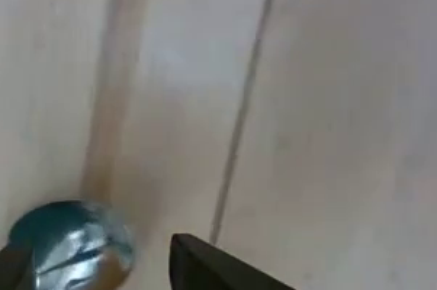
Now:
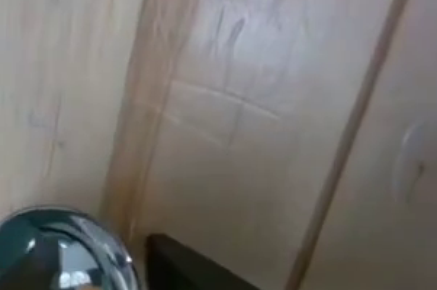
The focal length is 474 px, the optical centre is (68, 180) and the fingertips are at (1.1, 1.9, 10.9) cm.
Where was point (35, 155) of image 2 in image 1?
[29, 158]
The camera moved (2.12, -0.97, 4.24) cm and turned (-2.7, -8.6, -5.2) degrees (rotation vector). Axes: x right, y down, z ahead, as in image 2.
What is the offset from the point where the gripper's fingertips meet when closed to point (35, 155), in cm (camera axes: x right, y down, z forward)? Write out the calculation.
Same point in image 1: (29, 158)
Lens distortion: small
With the camera's turn undone = (29, 158) rotated by (2.7, 8.6, 5.2) degrees = (103, 135)
Parallax in x = 103 - 35 = 68 px
Pixels from centre = 103 - 68 = 35 px
Depth = (focal length × move right - pixels from centre × move ahead) / parallax = (474 × 2.12 - 35 × 4.24) / 68 = (1004.88 - 148.4) / 68 = 856.48 / 68 = 12.6 cm
Right of the camera = (x - centre x) × depth / focal length = (35 - 68) × 12.6 / 474 = -0.9 cm
Down from the camera = (y - centre y) × depth / focal length = (155 - 180) × 12.6 / 474 = -0.7 cm
From the fingertips = (right, down, depth) - fingertips = (-0.9, -0.7, 12.6) - (1.1, 1.9, 10.9) = (-2.0, -2.6, 1.7) cm
Would closing now pinch that exact spot? no
